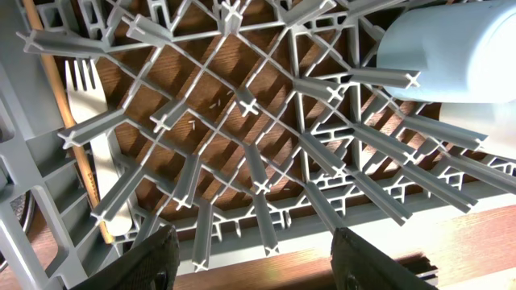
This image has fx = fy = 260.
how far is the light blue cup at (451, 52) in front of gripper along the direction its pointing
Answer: 9.8 centimeters
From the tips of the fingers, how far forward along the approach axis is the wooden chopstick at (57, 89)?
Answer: 13.1 centimeters
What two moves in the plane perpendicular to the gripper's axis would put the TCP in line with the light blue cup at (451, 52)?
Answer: right by 12.1 centimeters and up by 5.7 centimeters
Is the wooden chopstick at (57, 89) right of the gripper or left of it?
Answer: left
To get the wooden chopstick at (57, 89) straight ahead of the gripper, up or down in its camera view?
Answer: up
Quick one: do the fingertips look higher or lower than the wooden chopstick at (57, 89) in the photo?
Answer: lower
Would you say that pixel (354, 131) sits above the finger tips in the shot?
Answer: yes
